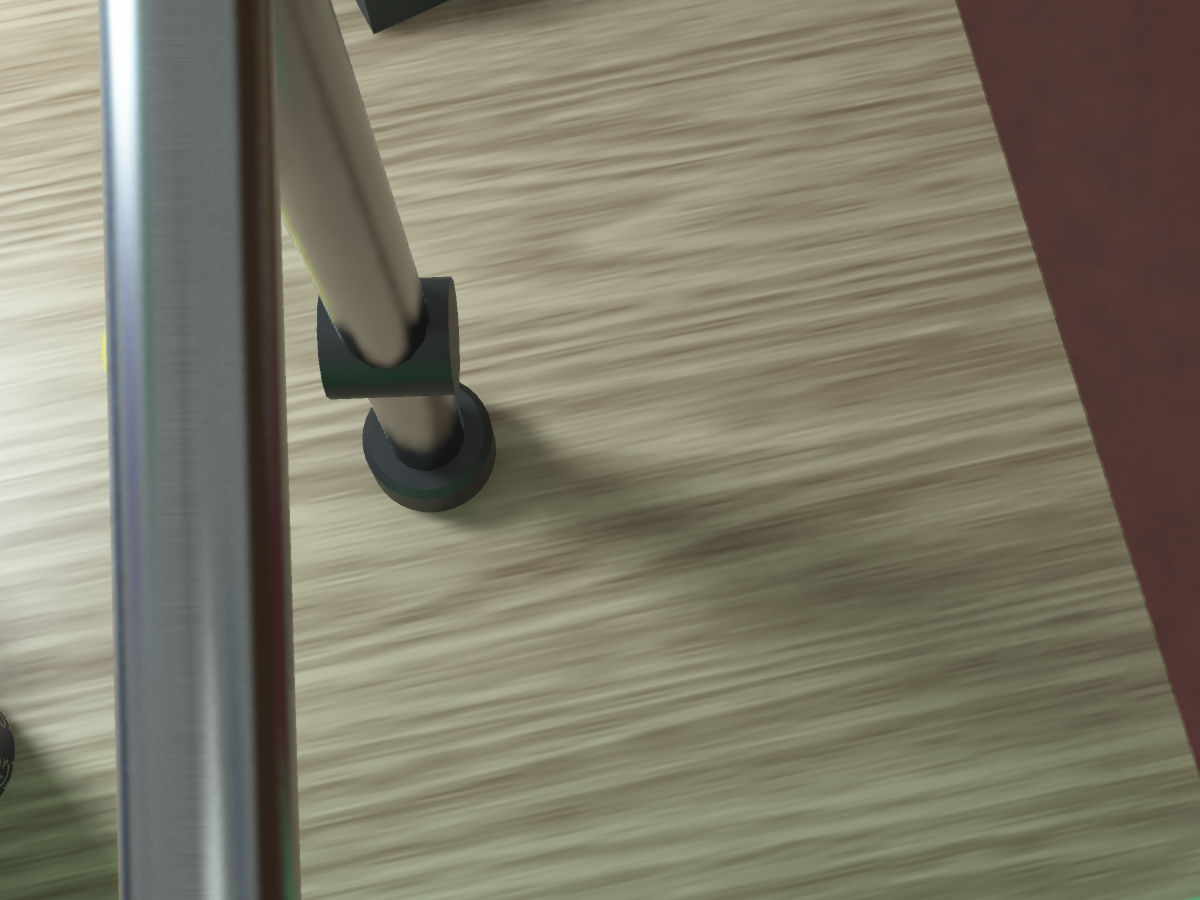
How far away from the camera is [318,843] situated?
0.86 metres

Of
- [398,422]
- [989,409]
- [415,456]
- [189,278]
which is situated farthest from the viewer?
[989,409]

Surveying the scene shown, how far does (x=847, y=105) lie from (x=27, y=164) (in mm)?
480

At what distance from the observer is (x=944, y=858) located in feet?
2.79

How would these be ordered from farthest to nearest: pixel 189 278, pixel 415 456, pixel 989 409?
1. pixel 989 409
2. pixel 415 456
3. pixel 189 278

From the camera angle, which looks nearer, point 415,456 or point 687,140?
point 415,456

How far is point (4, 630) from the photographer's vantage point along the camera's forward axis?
0.89 metres

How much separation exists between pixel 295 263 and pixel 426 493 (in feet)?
0.56

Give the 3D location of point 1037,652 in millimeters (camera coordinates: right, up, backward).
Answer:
(231, -107, -880)

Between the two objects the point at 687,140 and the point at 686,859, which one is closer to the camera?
the point at 686,859

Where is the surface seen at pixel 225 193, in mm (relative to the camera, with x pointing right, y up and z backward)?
(-83, 57, -372)

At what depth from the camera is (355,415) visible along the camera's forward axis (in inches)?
36.38

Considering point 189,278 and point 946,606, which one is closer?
point 189,278

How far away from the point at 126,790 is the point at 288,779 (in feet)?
0.12

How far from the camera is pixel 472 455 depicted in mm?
880

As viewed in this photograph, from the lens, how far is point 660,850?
2.798 feet

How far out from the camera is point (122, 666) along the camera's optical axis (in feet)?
1.21

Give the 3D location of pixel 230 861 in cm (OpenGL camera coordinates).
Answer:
(-8.0, -8.9, -36.1)

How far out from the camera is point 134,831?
364mm

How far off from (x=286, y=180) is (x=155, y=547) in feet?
0.68

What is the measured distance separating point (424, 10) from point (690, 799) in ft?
1.60

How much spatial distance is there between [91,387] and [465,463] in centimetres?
22.3

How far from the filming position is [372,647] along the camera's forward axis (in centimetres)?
88.6
